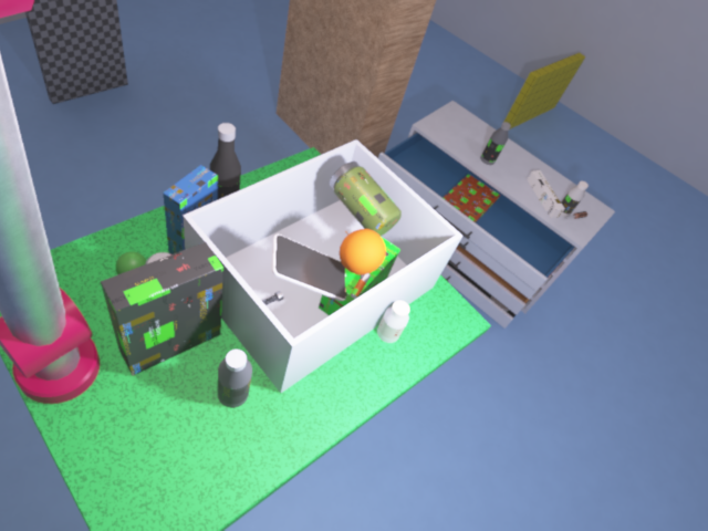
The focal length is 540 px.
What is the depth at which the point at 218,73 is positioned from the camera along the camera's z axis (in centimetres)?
268.2

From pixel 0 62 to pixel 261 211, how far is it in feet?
2.19

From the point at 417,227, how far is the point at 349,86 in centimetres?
120.7

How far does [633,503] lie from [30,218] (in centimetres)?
194.8

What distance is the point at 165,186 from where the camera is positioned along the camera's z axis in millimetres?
2169

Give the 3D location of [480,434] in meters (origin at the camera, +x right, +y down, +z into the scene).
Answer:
(0.422, 0.563, 1.818)

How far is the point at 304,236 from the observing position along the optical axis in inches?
45.03

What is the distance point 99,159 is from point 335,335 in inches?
67.67

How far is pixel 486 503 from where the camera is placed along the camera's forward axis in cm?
168.2

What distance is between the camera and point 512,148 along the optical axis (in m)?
2.10

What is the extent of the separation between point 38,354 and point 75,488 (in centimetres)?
20.8

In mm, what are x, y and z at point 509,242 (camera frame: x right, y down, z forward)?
(539, -79, 1898)

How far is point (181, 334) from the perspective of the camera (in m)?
0.88

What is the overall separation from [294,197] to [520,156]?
127.7 centimetres

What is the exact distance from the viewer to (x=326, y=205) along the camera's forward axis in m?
1.20

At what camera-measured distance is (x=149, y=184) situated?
2.16m

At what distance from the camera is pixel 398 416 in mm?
1792

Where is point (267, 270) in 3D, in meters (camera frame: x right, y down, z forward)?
(-0.173, 0.010, 1.070)
